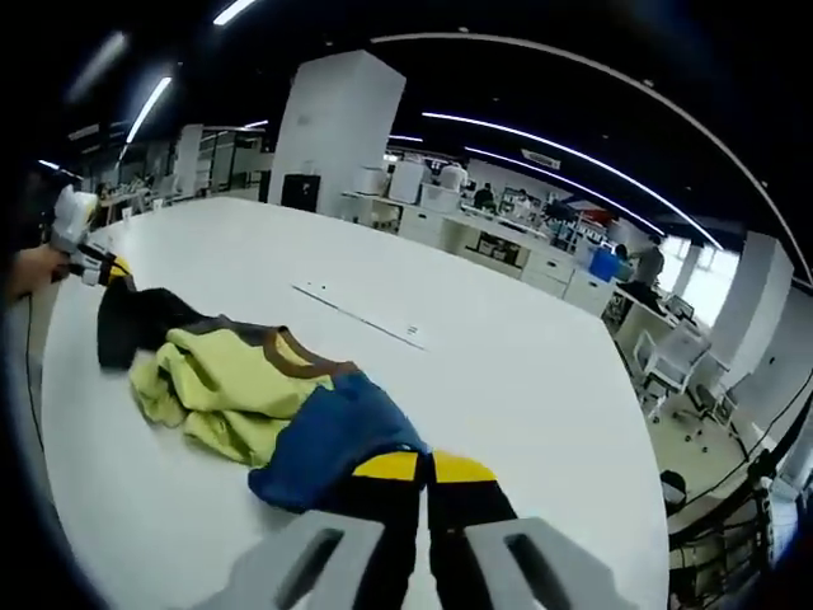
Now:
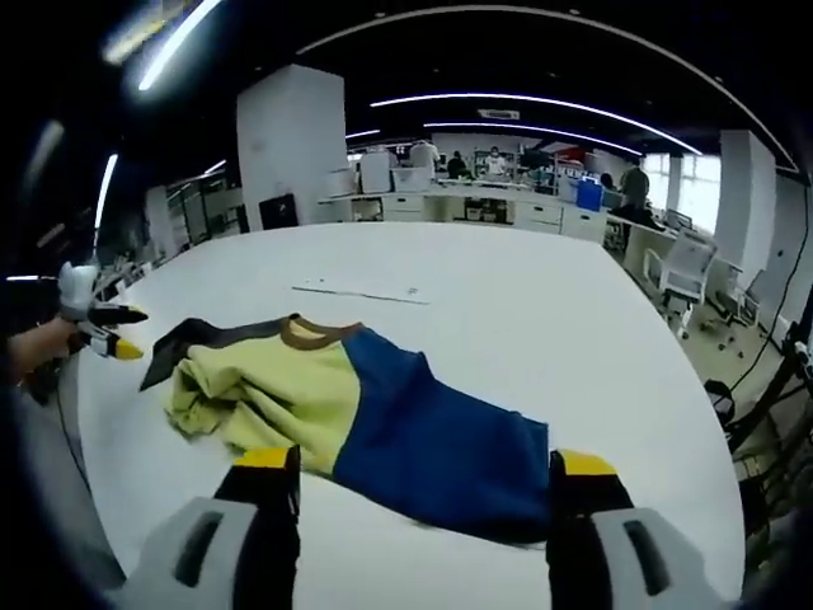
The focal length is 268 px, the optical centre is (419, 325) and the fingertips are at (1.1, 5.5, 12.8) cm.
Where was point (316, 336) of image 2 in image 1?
[303, 362]
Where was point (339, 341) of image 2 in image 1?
[328, 376]
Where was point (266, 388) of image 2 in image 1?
[237, 402]
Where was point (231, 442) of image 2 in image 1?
[192, 449]
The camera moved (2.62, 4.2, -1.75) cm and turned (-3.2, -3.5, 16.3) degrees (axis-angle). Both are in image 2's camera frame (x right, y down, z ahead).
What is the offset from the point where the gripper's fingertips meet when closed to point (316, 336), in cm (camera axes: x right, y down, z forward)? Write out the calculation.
Same point in image 1: (303, 362)
Lens distortion: too large to triangulate
Estimated depth: about 34.7 cm
Right of the camera: about -14.0 cm
Down from the camera: about 1.5 cm
Offset = (right, down, depth) - fingertips = (-14.0, 1.5, 34.7) - (1.1, 5.5, 12.8) = (-15.1, -4.0, 21.9) cm
Would the fingertips close on that exact spot? no
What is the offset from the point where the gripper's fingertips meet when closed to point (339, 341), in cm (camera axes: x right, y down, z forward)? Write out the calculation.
Same point in image 1: (328, 376)
Lens distortion: too large to triangulate
Estimated depth: about 32.8 cm
Right of the camera: about -10.1 cm
Down from the camera: about 2.0 cm
Offset = (right, down, depth) - fingertips = (-10.1, 2.0, 32.8) - (1.1, 5.5, 12.8) = (-11.2, -3.5, 20.0) cm
Would the fingertips close on that exact spot? no
